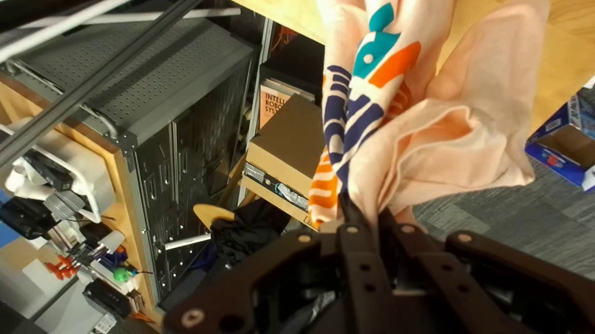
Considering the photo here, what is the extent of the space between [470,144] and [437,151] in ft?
0.045

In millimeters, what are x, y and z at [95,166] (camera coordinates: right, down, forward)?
(-611, -6, 1024)

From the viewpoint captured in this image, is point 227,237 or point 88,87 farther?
point 227,237

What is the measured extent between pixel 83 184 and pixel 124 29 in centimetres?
69.1

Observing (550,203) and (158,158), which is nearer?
(158,158)

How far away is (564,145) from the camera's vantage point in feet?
4.246

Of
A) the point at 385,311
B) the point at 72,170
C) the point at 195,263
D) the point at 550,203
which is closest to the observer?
the point at 385,311

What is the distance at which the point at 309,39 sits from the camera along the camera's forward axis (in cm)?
129.0

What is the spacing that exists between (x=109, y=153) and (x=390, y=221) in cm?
106.1

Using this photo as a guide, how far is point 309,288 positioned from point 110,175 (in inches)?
45.26

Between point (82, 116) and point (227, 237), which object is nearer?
point (82, 116)

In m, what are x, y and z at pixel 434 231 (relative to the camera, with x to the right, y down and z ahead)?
(0.836, 0.385, 2.096)

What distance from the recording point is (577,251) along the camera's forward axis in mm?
1722

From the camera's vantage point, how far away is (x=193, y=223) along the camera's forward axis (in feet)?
6.792

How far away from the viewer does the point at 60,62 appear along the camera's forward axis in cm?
113.9

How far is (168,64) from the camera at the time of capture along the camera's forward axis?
51.32 inches

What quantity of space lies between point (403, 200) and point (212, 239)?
4.259 feet

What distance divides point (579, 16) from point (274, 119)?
703 mm

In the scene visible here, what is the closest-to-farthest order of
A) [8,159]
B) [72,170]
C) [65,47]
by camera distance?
[8,159] < [72,170] < [65,47]

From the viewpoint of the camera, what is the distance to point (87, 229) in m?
1.535

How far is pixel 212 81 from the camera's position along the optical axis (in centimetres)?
133.5

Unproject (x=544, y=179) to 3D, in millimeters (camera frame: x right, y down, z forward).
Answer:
(1106, 47, 1537)

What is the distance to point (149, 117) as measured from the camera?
1129mm
